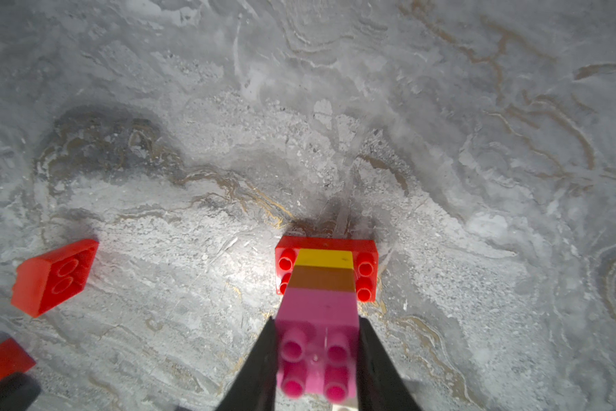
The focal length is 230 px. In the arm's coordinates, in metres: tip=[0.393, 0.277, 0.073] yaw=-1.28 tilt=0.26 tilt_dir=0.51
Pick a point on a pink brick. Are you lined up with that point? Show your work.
Pink brick: pixel (316, 306)
Spot straight below the gripper: (321, 333)
Gap right in the picture ≈ -0.002 m
Gap up in the picture ≈ 0.011 m
Picture right, in the arm's axes = (cos(yaw), sin(yaw)) = (cos(-1.28), sin(-1.28)) = (0.287, -0.958)
Picture up, in the arm's axes = (-sin(yaw), cos(yaw)) = (0.958, 0.287)
Move = gap right × picture right + gap up × picture up = -0.002 × (0.287, -0.958) + 0.011 × (0.958, 0.287) = (0.010, 0.005) m
Target = tip + move = (0.393, 0.277) + (0.010, 0.005) = (0.403, 0.282) m
Length of the move = √(0.010² + 0.005²) = 0.011 m
Lined up (within 0.02 m)? 0.011 < 0.02, so yes
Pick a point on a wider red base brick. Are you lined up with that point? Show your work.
Wider red base brick: pixel (324, 244)
Spot straight below the gripper: (321, 333)
Gap right in the picture ≈ -0.002 m
Gap up in the picture ≈ 0.014 m
Picture right, in the arm's axes = (cos(yaw), sin(yaw)) = (cos(-1.28), sin(-1.28)) = (0.287, -0.958)
Picture up, in the arm's axes = (-sin(yaw), cos(yaw)) = (0.958, 0.287)
Move = gap right × picture right + gap up × picture up = -0.002 × (0.287, -0.958) + 0.014 × (0.958, 0.287) = (0.013, 0.006) m
Target = tip + move = (0.393, 0.277) + (0.013, 0.006) = (0.406, 0.283) m
Length of the move = √(0.013² + 0.006²) = 0.014 m
Lined up (within 0.02 m)? 0.014 < 0.02, so yes
